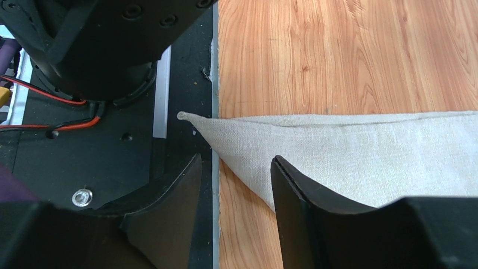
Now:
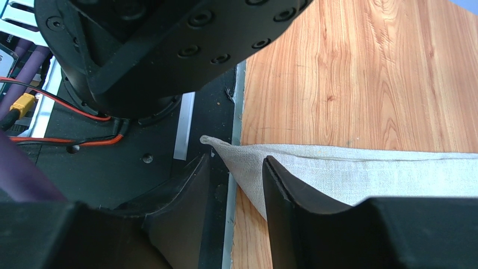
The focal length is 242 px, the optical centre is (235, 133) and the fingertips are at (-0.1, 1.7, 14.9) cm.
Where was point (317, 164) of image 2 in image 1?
[296, 132]
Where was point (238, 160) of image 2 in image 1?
[217, 133]
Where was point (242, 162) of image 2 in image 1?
[221, 135]
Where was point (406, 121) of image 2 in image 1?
[382, 85]
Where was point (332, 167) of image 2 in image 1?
[311, 134]
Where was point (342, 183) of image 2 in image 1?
[322, 148]
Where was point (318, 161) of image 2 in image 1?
[297, 129]
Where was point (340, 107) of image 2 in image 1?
[315, 76]
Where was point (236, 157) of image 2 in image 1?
[214, 131]
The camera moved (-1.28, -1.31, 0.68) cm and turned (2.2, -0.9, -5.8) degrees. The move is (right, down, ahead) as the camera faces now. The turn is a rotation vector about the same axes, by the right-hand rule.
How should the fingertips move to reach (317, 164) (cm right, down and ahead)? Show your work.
Same point in image 1: (296, 132)
Lens distortion: small
With the camera's turn undone = (296, 132) rotated by (-2.2, 0.9, 5.8) degrees = (299, 148)
Parallax in x = 299 - 317 = -18 px
Pixels from centre = 299 - 235 = 64 px
Depth = (focal length * move right - pixels from centre * move ahead) / parallax = (242 * (-1.28) - 64 * 0.68) / (-18) = (-309.76 - 43.52) / (-18) = -353.28 / (-18) = 19.6 cm
Right of the camera = (x - centre x) * depth / focal length = (317 - 235) * 19.6 / 242 = 6.6 cm
Down from the camera = (y - centre y) * depth / focal length = (164 - 133) * 19.6 / 242 = 2.5 cm
Offset = (right, down, depth) - fingertips = (6.6, 2.5, 19.6) - (-0.1, 1.7, 14.9) = (6.7, 0.8, 4.7) cm
Between the fingers? no
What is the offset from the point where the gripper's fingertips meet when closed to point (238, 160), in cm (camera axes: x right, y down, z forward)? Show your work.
Same point in image 1: (217, 133)
Lens distortion: small
With the camera's turn undone = (217, 133) rotated by (-2.2, 0.9, 5.8) degrees = (220, 141)
Parallax in y = 141 - 160 = -19 px
Pixels from centre = 141 - 133 = 8 px
Depth = (focal length * move down - pixels from centre * move ahead) / parallax = (242 * (-1.31) - 8 * 0.68) / (-19) = (-317.02 - 5.44) / (-19) = -322.46 / (-19) = 17.0 cm
Right of the camera = (x - centre x) * depth / focal length = (238 - 235) * 17.0 / 242 = 0.2 cm
Down from the camera = (y - centre y) * depth / focal length = (160 - 133) * 17.0 / 242 = 1.9 cm
Offset = (right, down, depth) - fingertips = (0.2, 1.9, 17.0) - (-0.1, 1.7, 14.9) = (0.3, 0.2, 2.1) cm
Between the fingers? maybe
